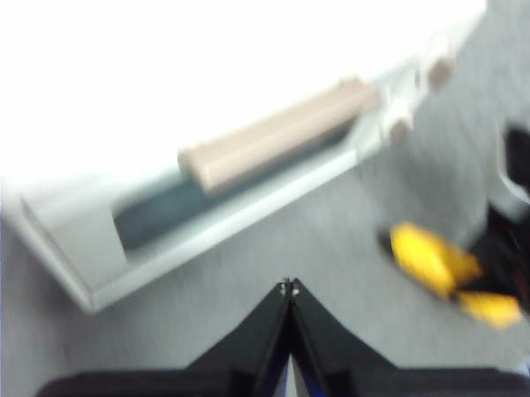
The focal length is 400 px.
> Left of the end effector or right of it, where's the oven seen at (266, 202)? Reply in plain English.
The oven seen at (266, 202) lies to the gripper's left.
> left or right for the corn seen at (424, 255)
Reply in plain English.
To grasp the corn seen at (424, 255), the jaws have to slide right.
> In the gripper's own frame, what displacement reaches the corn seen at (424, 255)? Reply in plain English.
The hand-frame displacement from the fingertips to the corn seen at (424, 255) is 132 millimeters right, 108 millimeters down and 251 millimeters forward.
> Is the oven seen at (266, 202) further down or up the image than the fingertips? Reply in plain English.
In the image, the oven seen at (266, 202) appears further up.
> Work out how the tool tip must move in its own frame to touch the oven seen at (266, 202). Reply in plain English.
The hand-frame displacement from the fingertips to the oven seen at (266, 202) is 23 millimeters left, 54 millimeters down and 253 millimeters forward.
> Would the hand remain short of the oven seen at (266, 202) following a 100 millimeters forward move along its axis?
yes
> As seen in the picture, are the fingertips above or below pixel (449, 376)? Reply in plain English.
In the picture, the fingertips are above pixel (449, 376).
